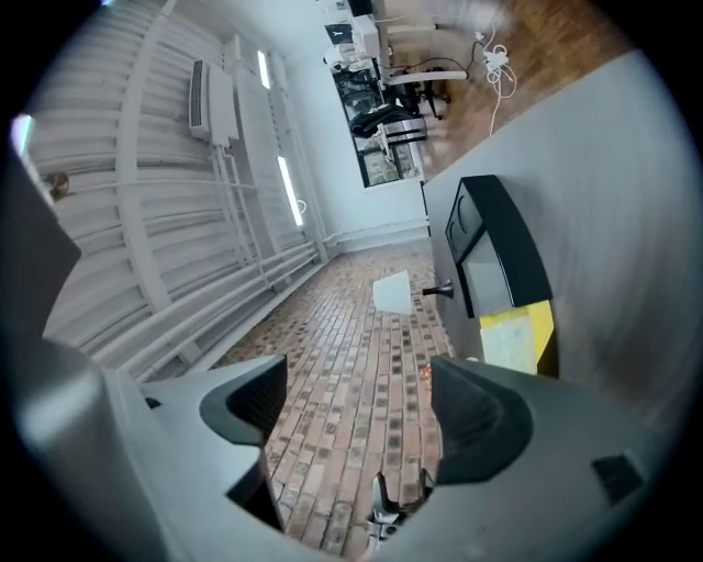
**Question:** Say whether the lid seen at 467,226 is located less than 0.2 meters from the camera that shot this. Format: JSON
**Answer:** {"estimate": false}

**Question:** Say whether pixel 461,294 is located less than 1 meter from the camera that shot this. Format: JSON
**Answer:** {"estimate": true}

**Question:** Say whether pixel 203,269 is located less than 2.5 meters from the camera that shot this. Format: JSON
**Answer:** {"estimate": true}

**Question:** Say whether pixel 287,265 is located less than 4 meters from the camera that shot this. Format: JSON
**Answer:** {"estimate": true}

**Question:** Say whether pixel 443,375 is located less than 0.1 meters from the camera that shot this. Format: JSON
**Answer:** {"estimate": true}

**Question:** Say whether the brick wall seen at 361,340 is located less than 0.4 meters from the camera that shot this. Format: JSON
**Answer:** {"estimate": false}

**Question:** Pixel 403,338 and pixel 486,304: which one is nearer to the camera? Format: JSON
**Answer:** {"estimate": "pixel 486,304"}

